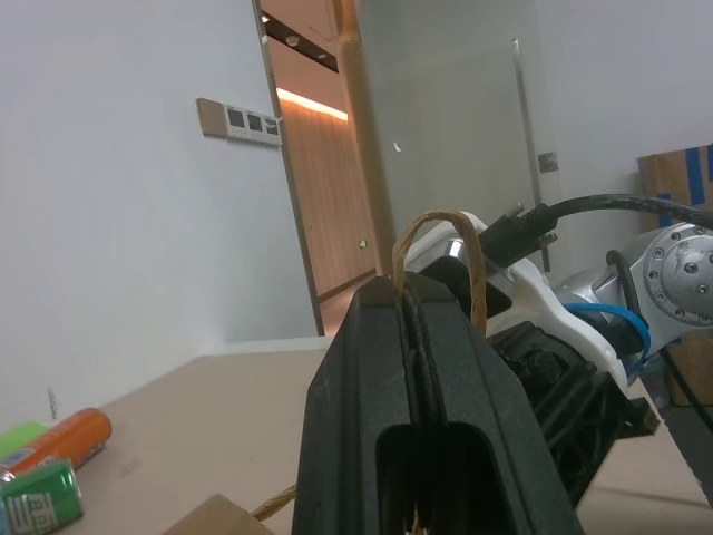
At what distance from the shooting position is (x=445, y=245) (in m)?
0.177

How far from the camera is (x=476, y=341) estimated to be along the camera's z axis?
6.9 cm

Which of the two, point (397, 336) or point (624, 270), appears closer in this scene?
point (397, 336)

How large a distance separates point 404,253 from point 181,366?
0.871 m

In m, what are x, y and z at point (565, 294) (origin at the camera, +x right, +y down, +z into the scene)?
(0.116, 0.014, 0.242)

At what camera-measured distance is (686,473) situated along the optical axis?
303mm

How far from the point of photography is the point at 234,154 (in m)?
1.078

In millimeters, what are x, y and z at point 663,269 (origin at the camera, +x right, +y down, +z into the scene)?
(174, 0, 245)

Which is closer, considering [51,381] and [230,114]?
[51,381]

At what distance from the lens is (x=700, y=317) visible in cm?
23.9

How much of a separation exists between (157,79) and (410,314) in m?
1.006

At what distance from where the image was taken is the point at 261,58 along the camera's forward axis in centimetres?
124.6

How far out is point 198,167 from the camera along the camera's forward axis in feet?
3.173

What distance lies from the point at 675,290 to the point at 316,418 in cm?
25.7

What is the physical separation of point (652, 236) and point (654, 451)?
185 mm

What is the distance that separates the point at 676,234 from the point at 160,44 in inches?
39.55

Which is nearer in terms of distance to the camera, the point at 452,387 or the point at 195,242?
the point at 452,387

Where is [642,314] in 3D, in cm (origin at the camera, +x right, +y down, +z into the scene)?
(16.1, 2.6, 24.4)

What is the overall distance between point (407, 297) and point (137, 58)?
0.996 meters

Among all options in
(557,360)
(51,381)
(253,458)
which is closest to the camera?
(557,360)

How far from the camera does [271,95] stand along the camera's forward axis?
1.271 metres

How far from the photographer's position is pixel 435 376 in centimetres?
6.3

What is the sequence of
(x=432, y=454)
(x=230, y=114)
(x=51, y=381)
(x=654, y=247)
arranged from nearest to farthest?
(x=432, y=454)
(x=654, y=247)
(x=51, y=381)
(x=230, y=114)
